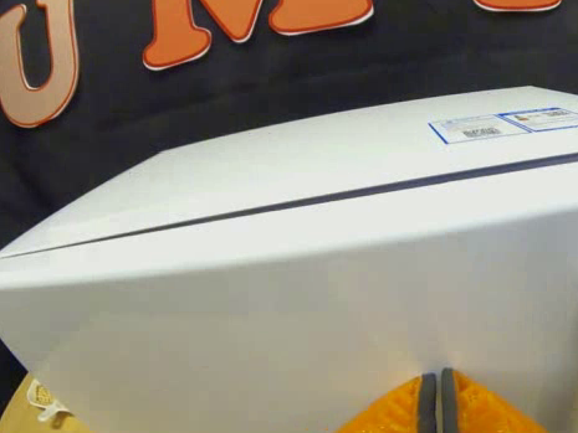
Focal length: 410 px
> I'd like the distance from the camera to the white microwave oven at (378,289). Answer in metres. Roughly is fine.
Approximately 0.11 metres
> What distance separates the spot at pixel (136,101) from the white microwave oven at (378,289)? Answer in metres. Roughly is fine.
Approximately 0.63 metres
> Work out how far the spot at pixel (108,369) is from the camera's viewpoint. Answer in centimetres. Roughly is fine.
Approximately 16 centimetres
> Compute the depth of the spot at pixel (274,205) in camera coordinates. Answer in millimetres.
Approximately 134 millimetres
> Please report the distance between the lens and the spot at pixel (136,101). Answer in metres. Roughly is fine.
Approximately 0.62 metres
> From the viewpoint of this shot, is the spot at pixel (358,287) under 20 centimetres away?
Yes
